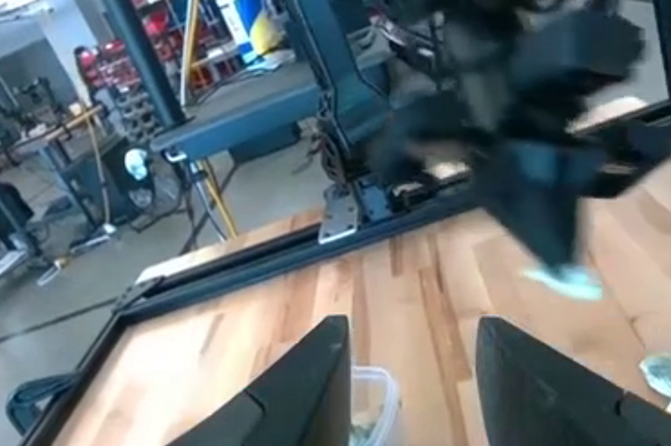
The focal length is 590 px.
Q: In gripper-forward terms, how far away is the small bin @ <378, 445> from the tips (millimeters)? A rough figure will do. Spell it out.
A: One hundred eighty-two millimetres.
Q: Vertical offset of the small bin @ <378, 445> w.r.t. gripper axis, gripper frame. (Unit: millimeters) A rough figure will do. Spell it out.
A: One hundred seventy-two millimetres down.
